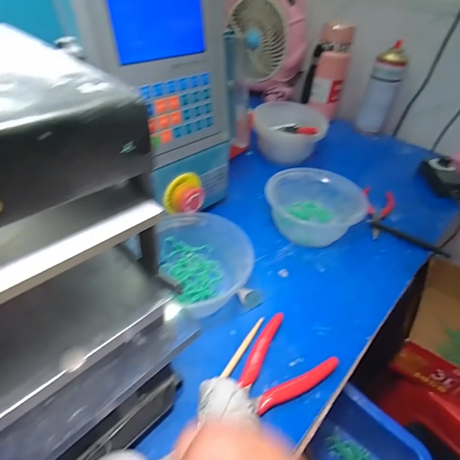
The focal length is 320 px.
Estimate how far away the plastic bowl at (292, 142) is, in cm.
61.9
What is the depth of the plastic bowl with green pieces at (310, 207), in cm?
46.5
